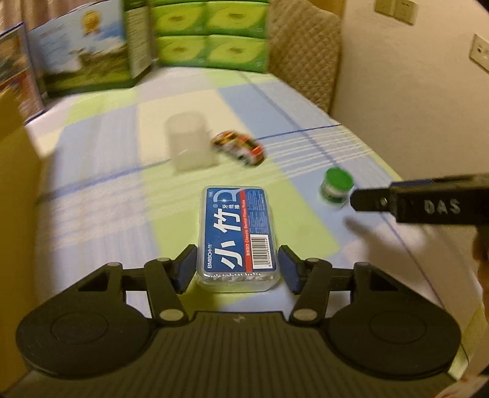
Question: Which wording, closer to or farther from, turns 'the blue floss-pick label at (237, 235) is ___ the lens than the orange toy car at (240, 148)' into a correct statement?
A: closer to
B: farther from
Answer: A

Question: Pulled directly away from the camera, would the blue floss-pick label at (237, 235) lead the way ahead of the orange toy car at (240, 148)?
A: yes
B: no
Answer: B

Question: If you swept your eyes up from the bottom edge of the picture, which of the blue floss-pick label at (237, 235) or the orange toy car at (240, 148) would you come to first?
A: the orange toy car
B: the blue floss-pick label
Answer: B

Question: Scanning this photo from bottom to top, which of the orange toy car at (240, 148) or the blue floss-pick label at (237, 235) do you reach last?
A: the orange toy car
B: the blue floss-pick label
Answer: A

